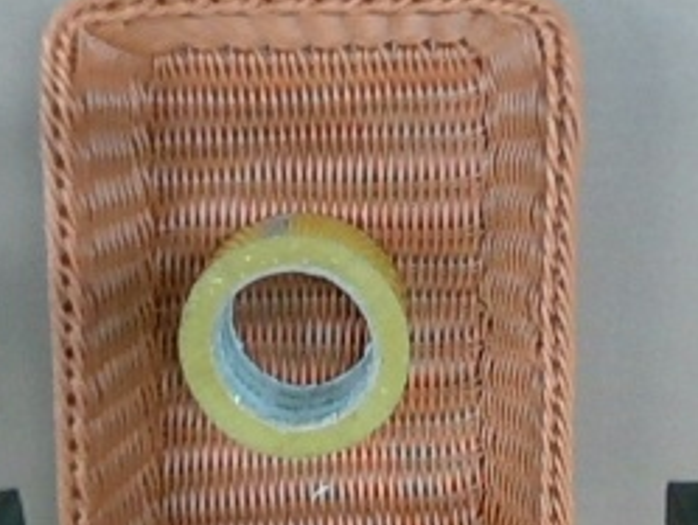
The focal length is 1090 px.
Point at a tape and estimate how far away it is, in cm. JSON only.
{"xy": [211, 369], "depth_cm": 50.8}
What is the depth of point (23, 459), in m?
0.572
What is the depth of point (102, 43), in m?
0.508
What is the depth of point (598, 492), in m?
0.578
